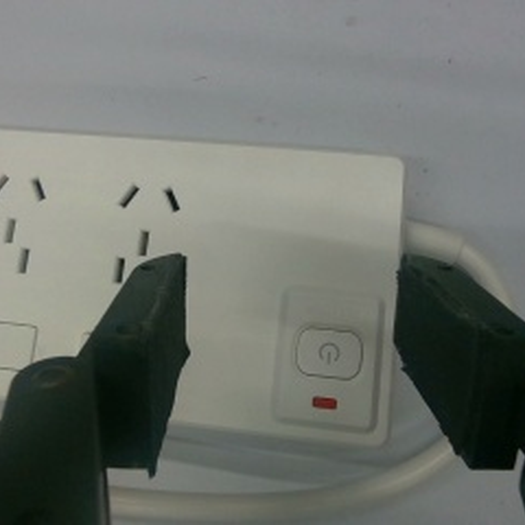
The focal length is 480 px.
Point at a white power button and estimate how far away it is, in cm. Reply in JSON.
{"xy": [329, 346], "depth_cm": 13.1}
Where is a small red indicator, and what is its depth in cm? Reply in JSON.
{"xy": [324, 403], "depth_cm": 12.9}
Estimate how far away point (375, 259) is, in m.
0.136
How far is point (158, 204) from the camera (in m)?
0.145
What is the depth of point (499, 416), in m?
0.073
